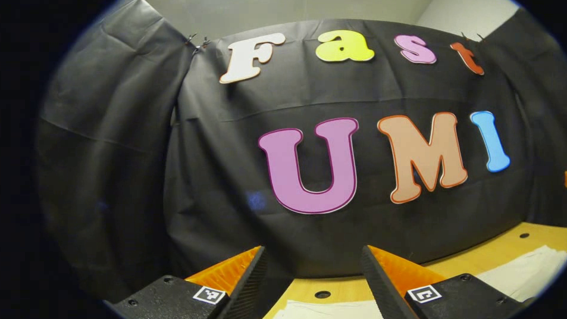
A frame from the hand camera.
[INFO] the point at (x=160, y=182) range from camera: 24 inches
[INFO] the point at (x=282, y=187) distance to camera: 23 inches
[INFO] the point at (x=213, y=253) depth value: 23 inches
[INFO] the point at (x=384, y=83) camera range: 22 inches
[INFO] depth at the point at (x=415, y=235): 19 inches
